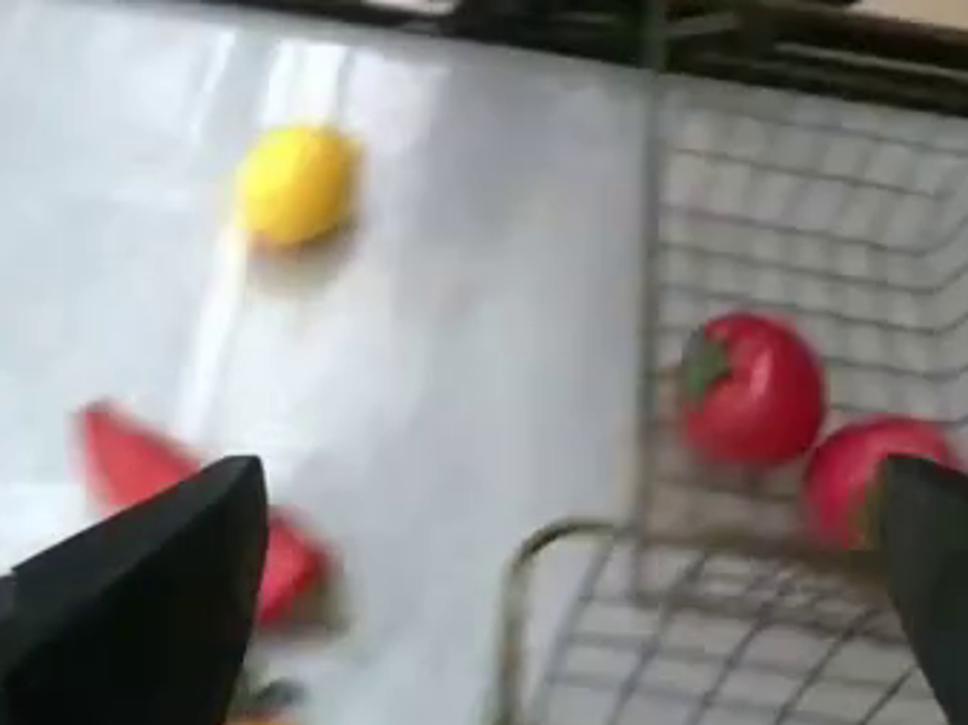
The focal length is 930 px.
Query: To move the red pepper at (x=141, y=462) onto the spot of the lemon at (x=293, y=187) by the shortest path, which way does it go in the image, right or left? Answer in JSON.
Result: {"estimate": "right"}
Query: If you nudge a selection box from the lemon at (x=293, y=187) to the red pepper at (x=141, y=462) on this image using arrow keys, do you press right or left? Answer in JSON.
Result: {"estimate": "left"}
